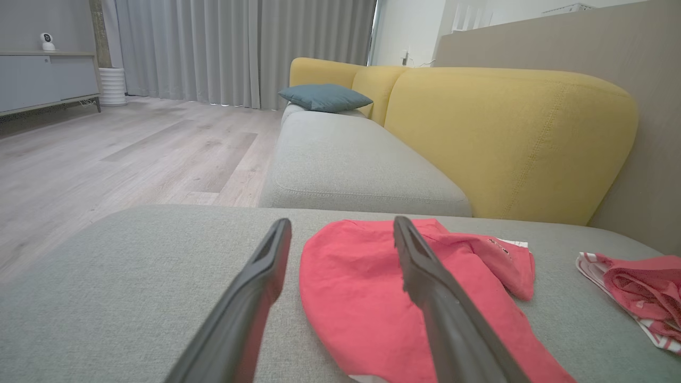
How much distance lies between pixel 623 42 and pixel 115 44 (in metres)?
4.309

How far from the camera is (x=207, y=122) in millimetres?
2494

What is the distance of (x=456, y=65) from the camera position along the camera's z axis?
1450 millimetres

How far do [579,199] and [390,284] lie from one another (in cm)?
69.1

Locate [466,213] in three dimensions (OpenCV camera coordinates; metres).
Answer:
(0.346, 0.028, 0.709)

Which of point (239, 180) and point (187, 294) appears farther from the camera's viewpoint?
point (239, 180)

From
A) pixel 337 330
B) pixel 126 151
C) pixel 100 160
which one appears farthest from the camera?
pixel 126 151

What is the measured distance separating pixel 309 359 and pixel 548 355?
189 millimetres

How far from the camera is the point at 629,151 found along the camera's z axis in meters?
0.604

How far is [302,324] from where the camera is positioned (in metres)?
0.240

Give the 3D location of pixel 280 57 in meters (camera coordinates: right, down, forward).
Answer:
(-0.779, -1.872, 3.310)

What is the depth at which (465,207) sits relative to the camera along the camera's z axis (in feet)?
2.332

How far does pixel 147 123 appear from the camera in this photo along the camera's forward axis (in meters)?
2.198

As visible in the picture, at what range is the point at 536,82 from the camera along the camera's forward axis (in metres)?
0.616

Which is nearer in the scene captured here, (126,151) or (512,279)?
(512,279)

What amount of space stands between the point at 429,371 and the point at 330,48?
149.63 inches

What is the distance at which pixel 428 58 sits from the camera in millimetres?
1754

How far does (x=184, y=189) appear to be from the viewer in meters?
1.227

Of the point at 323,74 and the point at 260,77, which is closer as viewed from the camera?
the point at 323,74

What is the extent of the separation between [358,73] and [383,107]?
40.85 inches

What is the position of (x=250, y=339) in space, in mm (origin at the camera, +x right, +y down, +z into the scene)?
(-23, 35, 65)

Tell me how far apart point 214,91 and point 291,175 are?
342.6cm

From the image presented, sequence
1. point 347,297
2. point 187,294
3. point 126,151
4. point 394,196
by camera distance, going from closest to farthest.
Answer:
point 347,297, point 187,294, point 394,196, point 126,151
